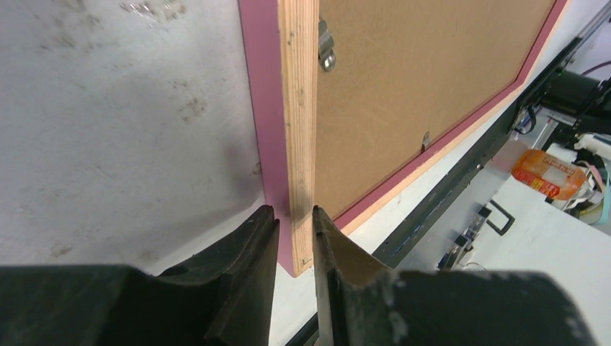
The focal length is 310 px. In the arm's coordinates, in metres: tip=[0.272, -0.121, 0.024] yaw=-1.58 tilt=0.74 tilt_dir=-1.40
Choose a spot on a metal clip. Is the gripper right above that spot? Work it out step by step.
Metal clip: at (325, 39)
Spot straight below the gripper: (293, 212)
Offset right in the picture ≈ 0.029 m
Offset up in the picture ≈ 0.070 m
Picture right, in the arm's axes = (cos(yaw), sin(yaw)) = (cos(-1.58), sin(-1.58)) = (-0.009, -1.000)
Picture up, in the arm's axes = (-sin(yaw), cos(yaw)) = (1.000, -0.009)
Move = offset right × picture right + offset up × picture up = 0.029 × (-0.009, -1.000) + 0.070 × (1.000, -0.009) = (0.070, -0.030) m
New position = tip + move = (0.272, -0.121) + (0.070, -0.030) = (0.342, -0.151) m
Length of the move = √(0.070² + (-0.030)²) = 0.076 m
Lined up (within 0.02 m)? 0.076 ≥ 0.02, so no
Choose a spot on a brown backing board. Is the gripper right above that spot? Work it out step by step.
Brown backing board: at (431, 54)
Spot straight below the gripper: (293, 212)
Offset right in the picture ≈ 0.124 m
Offset up in the picture ≈ 0.039 m
Picture right, in the arm's axes = (cos(yaw), sin(yaw)) = (cos(-1.58), sin(-1.58)) = (-0.009, -1.000)
Picture up, in the arm's axes = (-sin(yaw), cos(yaw)) = (1.000, -0.009)
Move = offset right × picture right + offset up × picture up = 0.124 × (-0.009, -1.000) + 0.039 × (1.000, -0.009) = (0.038, -0.124) m
New position = tip + move = (0.272, -0.121) + (0.038, -0.124) = (0.310, -0.245) m
Length of the move = √(0.038² + (-0.124)²) = 0.130 m
Lined up (within 0.02 m)? 0.130 ≥ 0.02, so no
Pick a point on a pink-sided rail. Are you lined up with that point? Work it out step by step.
Pink-sided rail: at (268, 102)
Spot straight below the gripper: (293, 212)
Offset right in the picture ≈ -0.004 m
Offset up in the picture ≈ 0.057 m
Picture right, in the arm's axes = (cos(yaw), sin(yaw)) = (cos(-1.58), sin(-1.58)) = (-0.009, -1.000)
Picture up, in the arm's axes = (-sin(yaw), cos(yaw)) = (1.000, -0.009)
Move = offset right × picture right + offset up × picture up = -0.004 × (-0.009, -1.000) + 0.057 × (1.000, -0.009) = (0.057, 0.003) m
New position = tip + move = (0.272, -0.121) + (0.057, 0.003) = (0.329, -0.118) m
Length of the move = √(0.057² + 0.003²) = 0.057 m
Lined up (within 0.02 m)? 0.057 ≥ 0.02, so no
